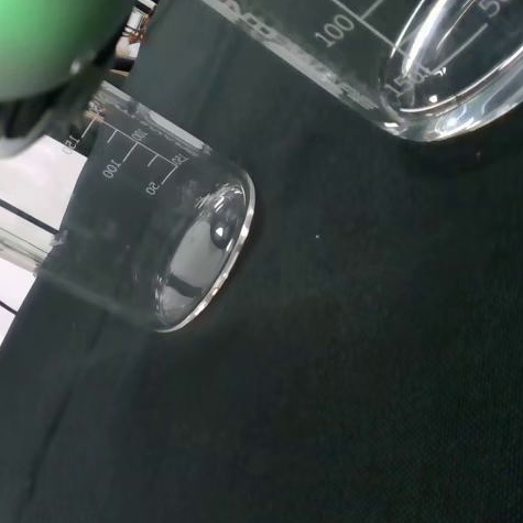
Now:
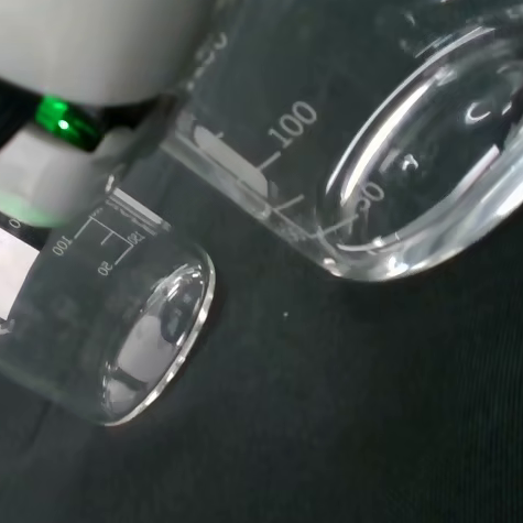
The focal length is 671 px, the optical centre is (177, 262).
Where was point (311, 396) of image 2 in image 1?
[338, 315]
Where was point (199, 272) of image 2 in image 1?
[241, 190]
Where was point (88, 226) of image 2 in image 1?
[135, 150]
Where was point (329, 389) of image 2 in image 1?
[354, 308]
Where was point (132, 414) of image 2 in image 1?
[183, 323]
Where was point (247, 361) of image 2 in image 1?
[283, 280]
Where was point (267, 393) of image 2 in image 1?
[300, 310]
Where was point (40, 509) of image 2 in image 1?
[104, 405]
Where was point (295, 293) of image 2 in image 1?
[328, 216]
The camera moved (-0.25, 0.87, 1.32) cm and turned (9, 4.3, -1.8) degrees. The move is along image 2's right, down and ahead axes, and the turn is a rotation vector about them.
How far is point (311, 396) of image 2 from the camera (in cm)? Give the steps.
Same point in image 1: (338, 315)
Lens distortion: small
With the camera's turn undone = (338, 315) rotated by (-9, -4.3, 1.8) degrees = (285, 426)
Disparity in y = 426 - 396 = 30 px
Pixels from centre = 426 - 262 = 164 px
Depth = (focal length × move down - pixels from centre × move ahead) / disparity = (671 × 0.87 - 164 × 1.32) / 30 = (583.77 - 216.48) / 30 = 367.29 / 30 = 12.2 cm
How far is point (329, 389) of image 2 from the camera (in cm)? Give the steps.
Same point in image 1: (354, 308)
Lens distortion: small
With the camera's turn undone = (354, 308) rotated by (-9, -4.3, 1.8) degrees = (301, 419)
Disparity in y = 419 - 389 = 30 px
Pixels from centre = 419 - 262 = 157 px
Depth = (focal length × move down - pixels from centre × move ahead) / disparity = (671 × 0.87 - 157 × 1.32) / 30 = (583.77 - 207.24) / 30 = 376.53 / 30 = 12.6 cm
